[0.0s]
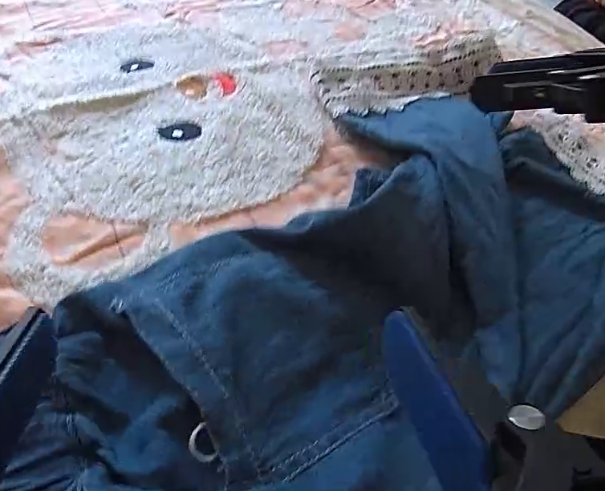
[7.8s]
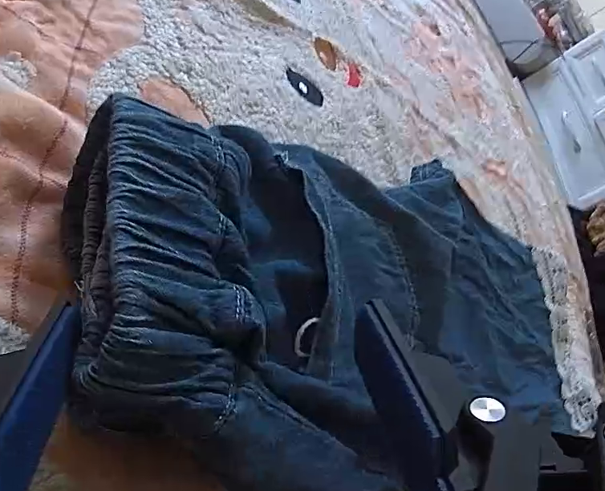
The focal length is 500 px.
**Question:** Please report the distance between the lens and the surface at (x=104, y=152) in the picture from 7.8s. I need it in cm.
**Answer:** Looks like 13.6cm.

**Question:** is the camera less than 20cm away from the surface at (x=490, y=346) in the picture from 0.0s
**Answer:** nope

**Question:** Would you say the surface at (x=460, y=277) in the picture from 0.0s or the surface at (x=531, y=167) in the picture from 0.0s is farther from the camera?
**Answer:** It would be the surface at (x=531, y=167) in the picture from 0.0s.

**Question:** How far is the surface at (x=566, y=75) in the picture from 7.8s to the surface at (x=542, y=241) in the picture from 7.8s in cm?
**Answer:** That's roughly 120.3cm.

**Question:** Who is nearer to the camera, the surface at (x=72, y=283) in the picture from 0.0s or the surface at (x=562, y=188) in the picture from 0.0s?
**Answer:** The surface at (x=72, y=283) in the picture from 0.0s.

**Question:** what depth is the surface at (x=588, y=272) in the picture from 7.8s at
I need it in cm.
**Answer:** It's 123.4cm away.

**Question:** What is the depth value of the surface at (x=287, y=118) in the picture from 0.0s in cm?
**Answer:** Looks like 37.1cm.

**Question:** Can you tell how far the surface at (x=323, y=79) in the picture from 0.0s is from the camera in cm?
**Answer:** It's 40.6cm away.

